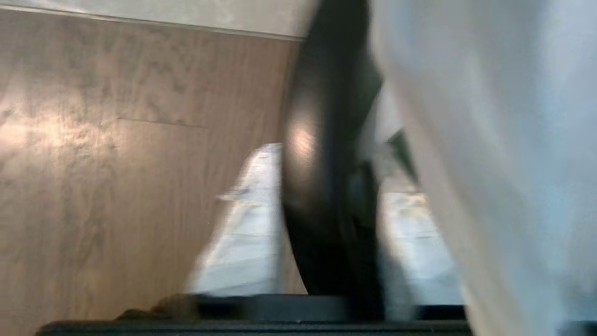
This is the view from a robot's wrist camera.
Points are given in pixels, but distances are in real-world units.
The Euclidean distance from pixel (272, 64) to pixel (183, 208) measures 237 mm.
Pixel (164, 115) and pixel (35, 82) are 188 mm apart.
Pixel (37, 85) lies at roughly 419 mm from the camera.
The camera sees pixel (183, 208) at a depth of 428 mm.
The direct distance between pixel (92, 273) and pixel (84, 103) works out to 246 mm.
